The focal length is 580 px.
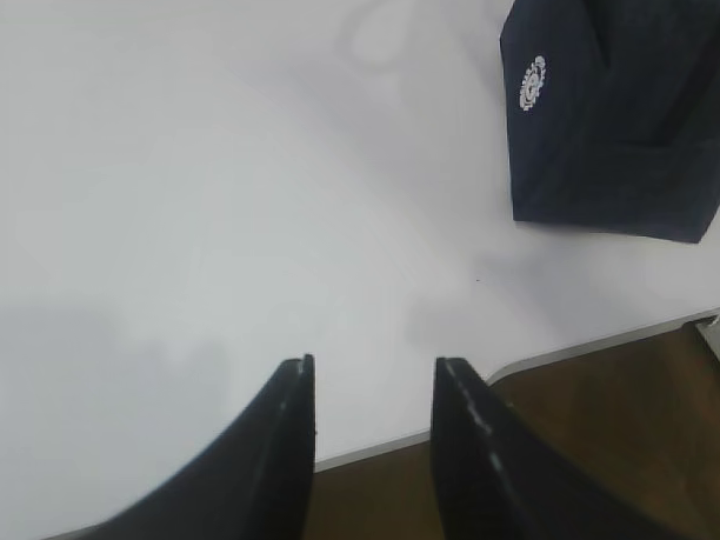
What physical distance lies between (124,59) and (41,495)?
1.252ft

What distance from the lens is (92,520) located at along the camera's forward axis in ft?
0.997

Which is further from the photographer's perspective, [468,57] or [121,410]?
[468,57]

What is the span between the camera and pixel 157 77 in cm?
51.1

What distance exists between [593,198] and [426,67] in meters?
0.222

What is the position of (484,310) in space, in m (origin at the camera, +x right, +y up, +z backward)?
(0.077, -0.025, -0.361)

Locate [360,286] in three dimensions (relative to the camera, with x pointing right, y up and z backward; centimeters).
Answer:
(0.0, -1.1, -37.6)

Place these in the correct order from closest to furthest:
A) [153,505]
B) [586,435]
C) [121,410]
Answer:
[153,505]
[121,410]
[586,435]

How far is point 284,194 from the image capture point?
16.71 inches

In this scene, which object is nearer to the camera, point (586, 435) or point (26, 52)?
point (26, 52)

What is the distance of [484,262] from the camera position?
38.1 cm

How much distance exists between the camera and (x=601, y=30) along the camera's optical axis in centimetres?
29.3

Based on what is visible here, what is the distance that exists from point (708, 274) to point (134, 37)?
0.521 metres

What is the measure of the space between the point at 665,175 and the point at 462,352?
154 millimetres

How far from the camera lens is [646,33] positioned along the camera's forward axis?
0.270m

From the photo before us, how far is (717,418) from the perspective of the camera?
1032 millimetres

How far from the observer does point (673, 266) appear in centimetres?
37.3

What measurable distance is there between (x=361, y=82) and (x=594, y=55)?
0.239m

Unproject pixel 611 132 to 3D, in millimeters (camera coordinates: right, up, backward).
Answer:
(133, 73, -306)

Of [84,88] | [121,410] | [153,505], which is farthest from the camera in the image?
[84,88]

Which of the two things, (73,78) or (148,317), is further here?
(73,78)

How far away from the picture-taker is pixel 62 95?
1.646 feet

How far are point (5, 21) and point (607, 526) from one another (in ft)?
2.258
